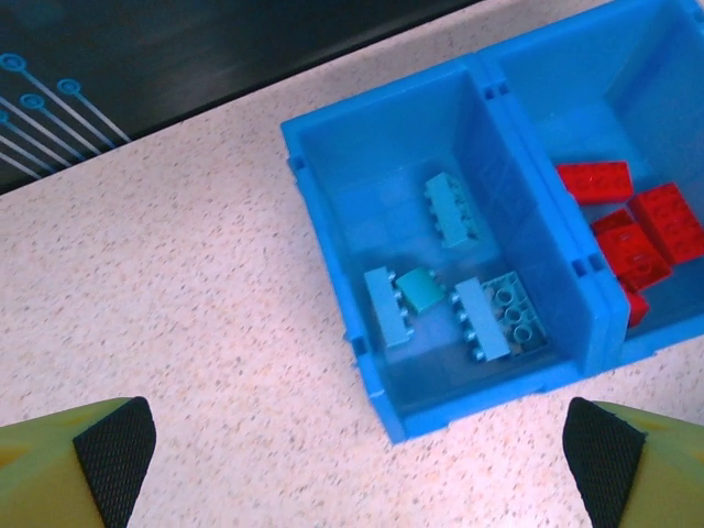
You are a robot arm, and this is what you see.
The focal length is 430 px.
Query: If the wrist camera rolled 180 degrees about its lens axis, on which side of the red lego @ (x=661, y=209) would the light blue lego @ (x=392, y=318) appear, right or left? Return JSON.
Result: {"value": "right"}
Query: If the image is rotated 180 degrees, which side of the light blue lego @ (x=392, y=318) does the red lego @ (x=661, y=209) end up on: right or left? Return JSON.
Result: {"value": "left"}
